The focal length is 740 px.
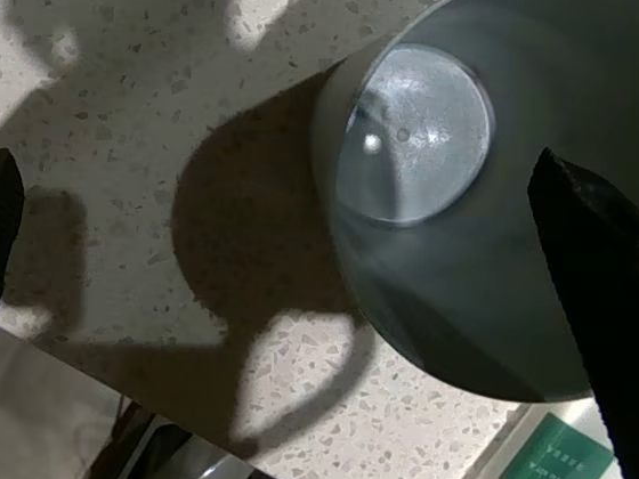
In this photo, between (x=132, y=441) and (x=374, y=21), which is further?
(x=132, y=441)

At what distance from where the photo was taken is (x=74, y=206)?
23.1 centimetres

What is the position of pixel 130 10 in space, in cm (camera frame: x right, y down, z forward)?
(-5.8, -7.0, 22.1)

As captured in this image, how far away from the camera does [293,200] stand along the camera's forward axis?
240 mm

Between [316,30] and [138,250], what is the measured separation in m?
0.090

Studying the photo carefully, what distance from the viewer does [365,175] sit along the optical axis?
0.240m

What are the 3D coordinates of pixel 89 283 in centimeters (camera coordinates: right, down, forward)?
(-7.6, 1.5, 23.7)

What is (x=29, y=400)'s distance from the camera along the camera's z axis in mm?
1165

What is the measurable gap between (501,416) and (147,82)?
0.537ft

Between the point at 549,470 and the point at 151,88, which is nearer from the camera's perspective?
the point at 151,88

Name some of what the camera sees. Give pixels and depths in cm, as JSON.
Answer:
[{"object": "cup", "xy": [612, 87], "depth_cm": 18.4}]

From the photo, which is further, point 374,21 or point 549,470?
point 549,470

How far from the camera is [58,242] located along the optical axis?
0.233 meters

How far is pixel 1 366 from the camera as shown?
3.734 feet

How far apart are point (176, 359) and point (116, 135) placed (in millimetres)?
77

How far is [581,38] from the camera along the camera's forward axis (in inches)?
7.08

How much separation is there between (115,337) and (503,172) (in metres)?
0.134

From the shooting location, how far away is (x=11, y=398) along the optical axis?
116.1 centimetres
